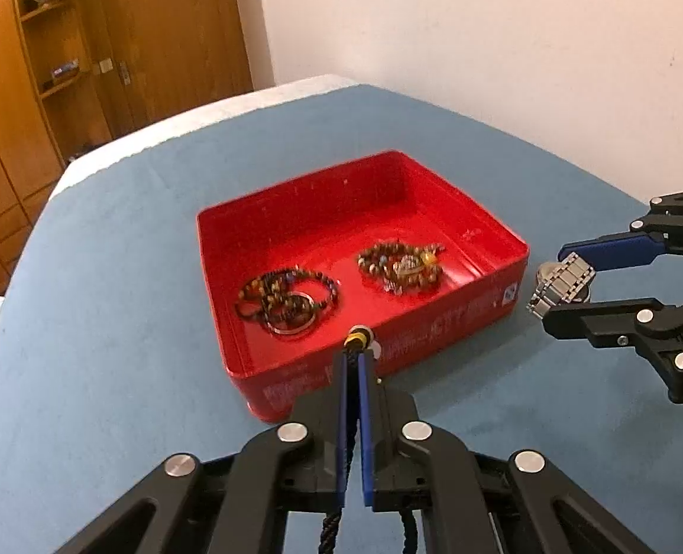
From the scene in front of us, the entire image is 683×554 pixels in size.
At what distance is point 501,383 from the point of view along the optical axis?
253 millimetres

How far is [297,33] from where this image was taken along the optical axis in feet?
4.496

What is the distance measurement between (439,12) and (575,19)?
36.2 centimetres

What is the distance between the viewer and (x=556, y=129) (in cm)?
55.8

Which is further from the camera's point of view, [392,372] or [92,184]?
[92,184]

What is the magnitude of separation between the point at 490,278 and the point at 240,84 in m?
2.658

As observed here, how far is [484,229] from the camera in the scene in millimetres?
320

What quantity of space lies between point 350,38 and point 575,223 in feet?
3.365

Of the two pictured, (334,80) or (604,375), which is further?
(334,80)

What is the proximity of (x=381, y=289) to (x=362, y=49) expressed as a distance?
3.276ft

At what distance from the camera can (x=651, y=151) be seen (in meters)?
0.394

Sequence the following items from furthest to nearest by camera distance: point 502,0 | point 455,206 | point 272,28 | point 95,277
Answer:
point 272,28, point 502,0, point 95,277, point 455,206

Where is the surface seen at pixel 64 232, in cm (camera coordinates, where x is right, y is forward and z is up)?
(-52.9, 53.7, 8.0)

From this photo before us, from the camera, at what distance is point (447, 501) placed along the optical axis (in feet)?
0.183

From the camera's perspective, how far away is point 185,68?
2.057 meters

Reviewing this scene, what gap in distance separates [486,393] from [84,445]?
34.8 cm

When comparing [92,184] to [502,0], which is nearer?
[502,0]

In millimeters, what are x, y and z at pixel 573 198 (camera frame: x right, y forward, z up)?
(328, 427, 109)

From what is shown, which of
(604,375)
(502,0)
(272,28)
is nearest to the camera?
(604,375)

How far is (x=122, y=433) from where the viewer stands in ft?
0.818

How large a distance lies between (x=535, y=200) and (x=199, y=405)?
1.513 feet

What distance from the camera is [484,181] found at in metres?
0.479

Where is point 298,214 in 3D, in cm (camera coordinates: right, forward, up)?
(-5.0, 41.9, 7.4)
